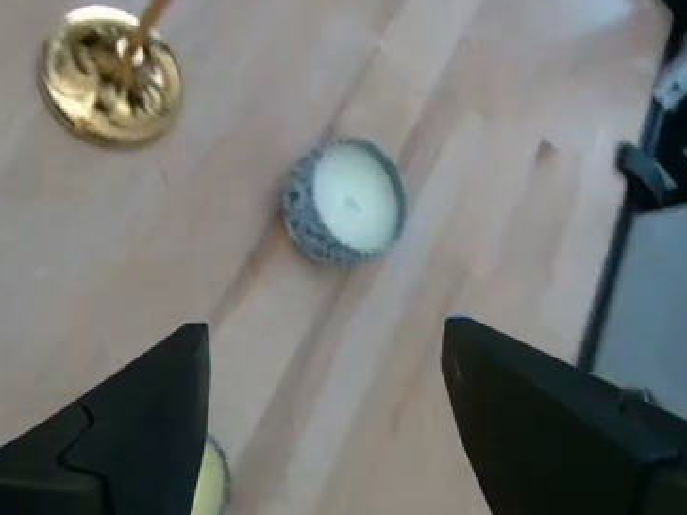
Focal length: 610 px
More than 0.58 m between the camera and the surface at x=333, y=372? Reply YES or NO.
NO
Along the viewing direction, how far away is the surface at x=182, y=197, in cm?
28.6 cm
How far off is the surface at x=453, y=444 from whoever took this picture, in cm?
35.8 cm
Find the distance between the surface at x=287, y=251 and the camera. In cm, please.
31.6 cm
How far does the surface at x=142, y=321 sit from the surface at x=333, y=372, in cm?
10.4 cm
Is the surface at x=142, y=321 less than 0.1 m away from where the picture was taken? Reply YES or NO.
NO
